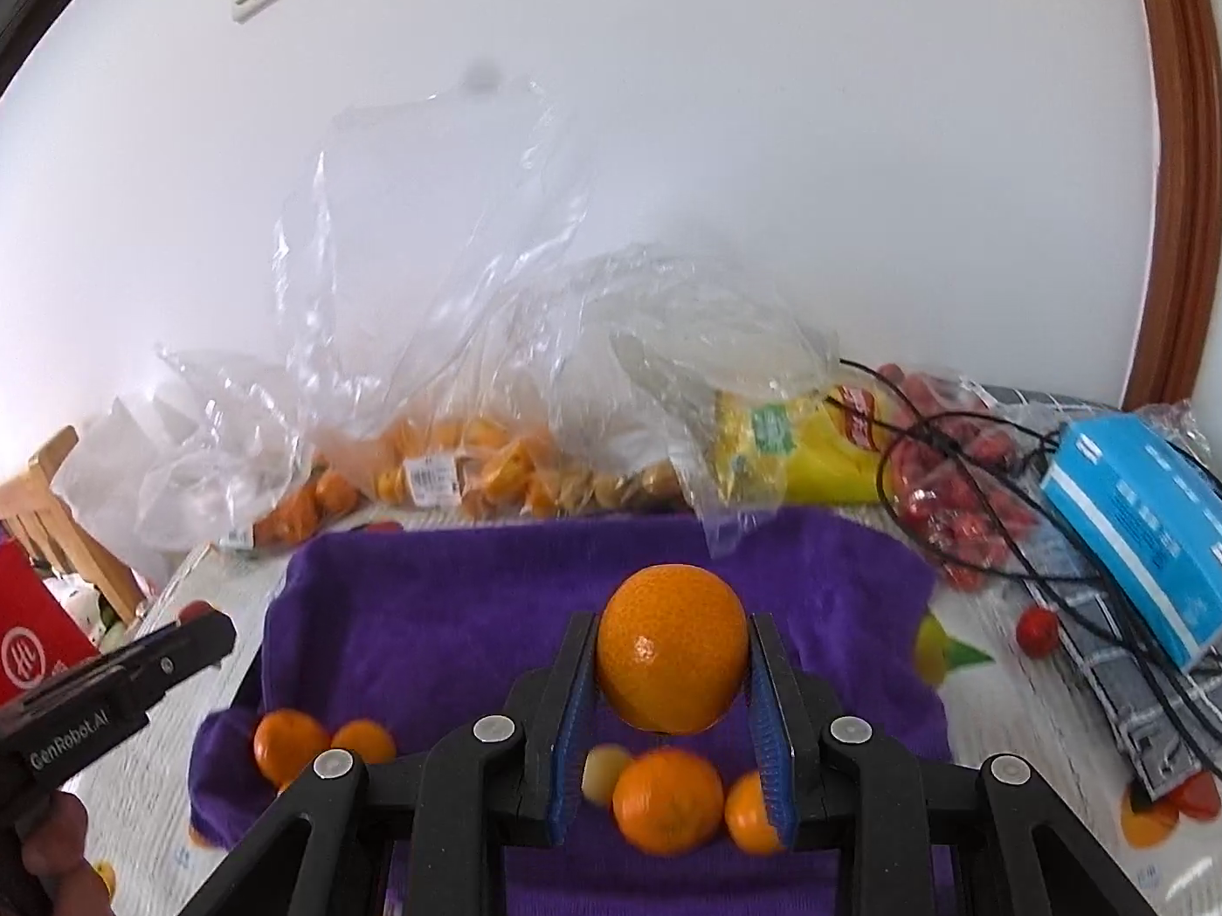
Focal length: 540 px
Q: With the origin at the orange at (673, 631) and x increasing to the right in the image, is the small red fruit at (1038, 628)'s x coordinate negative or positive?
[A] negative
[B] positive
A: B
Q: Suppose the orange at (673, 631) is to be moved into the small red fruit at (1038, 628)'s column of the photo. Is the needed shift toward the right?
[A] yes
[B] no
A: A
